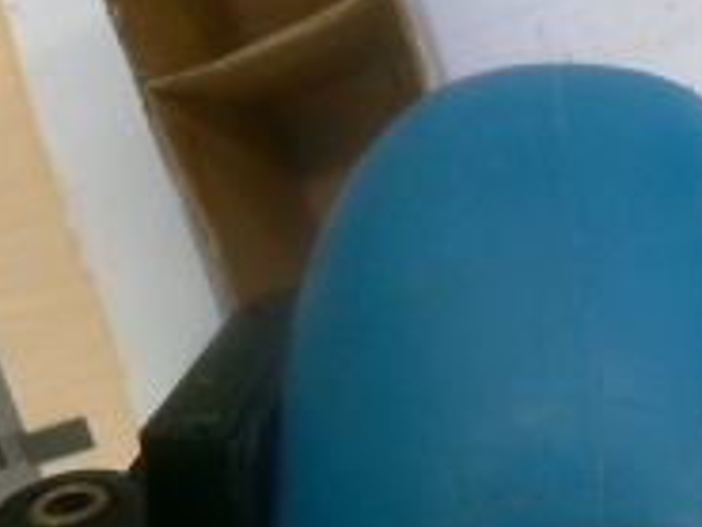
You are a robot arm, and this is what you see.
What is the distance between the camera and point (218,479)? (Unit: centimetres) The camera is 7.5 centimetres from point (218,479).
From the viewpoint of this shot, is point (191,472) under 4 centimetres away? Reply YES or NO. NO.
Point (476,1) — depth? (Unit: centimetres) Point (476,1) sits about 43.1 centimetres away.
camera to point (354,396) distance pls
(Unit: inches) Looks like 3.0 inches.
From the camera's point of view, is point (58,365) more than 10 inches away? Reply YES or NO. YES.
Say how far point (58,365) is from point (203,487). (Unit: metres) They're about 0.485 metres apart.
